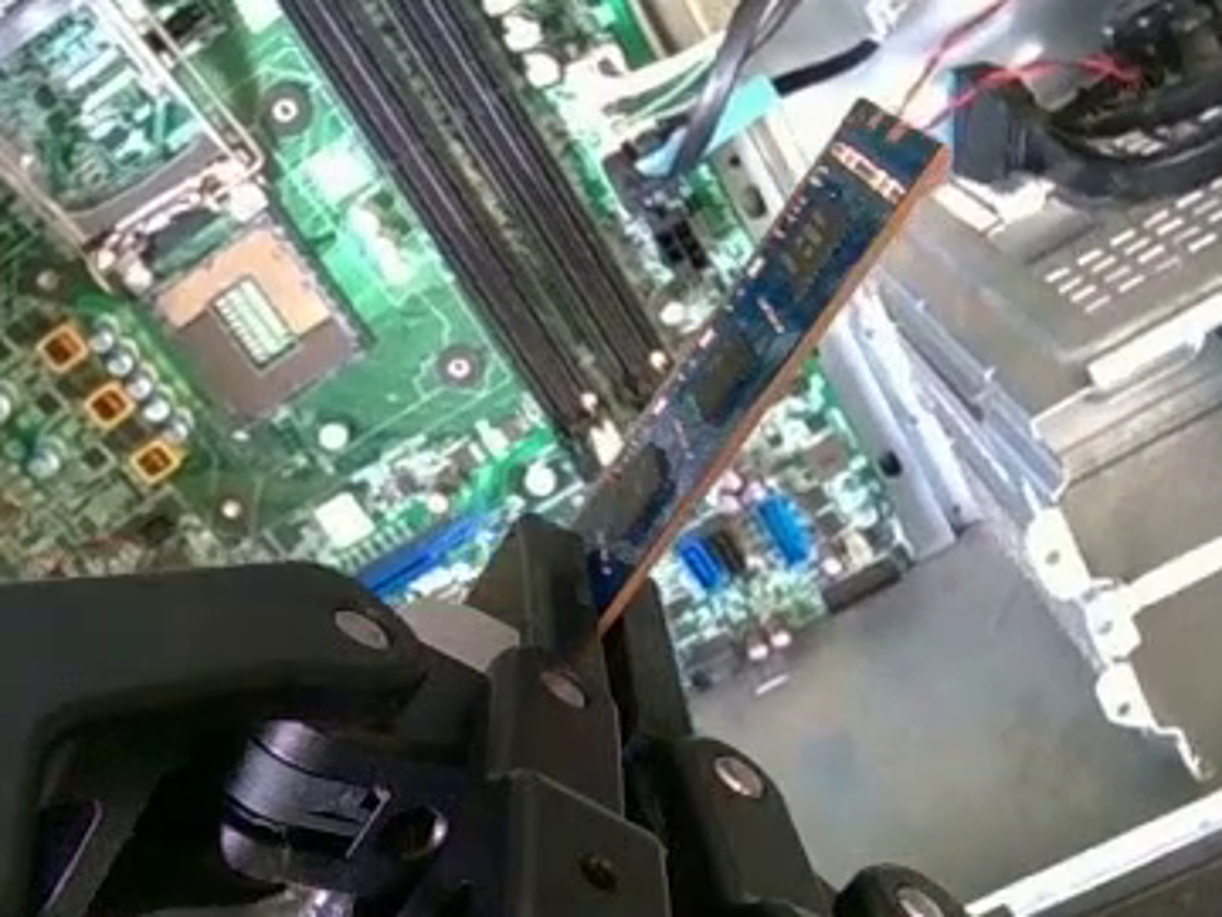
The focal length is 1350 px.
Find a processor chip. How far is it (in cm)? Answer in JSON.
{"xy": [256, 320], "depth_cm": 34.7}
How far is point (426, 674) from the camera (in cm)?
12.2
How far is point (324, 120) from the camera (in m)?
0.323
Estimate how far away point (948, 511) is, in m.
0.388
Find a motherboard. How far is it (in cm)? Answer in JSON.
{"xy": [249, 249], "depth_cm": 33.6}
